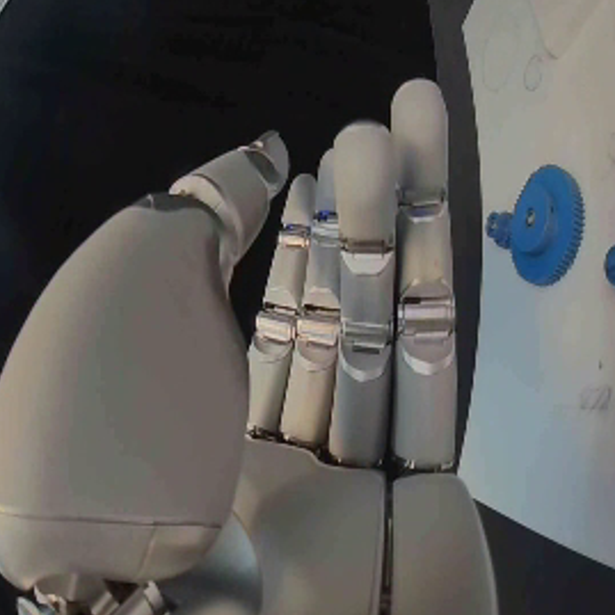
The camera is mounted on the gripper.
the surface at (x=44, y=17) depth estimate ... 0.616 m
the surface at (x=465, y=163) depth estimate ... 0.296 m
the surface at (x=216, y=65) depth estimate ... 0.646 m
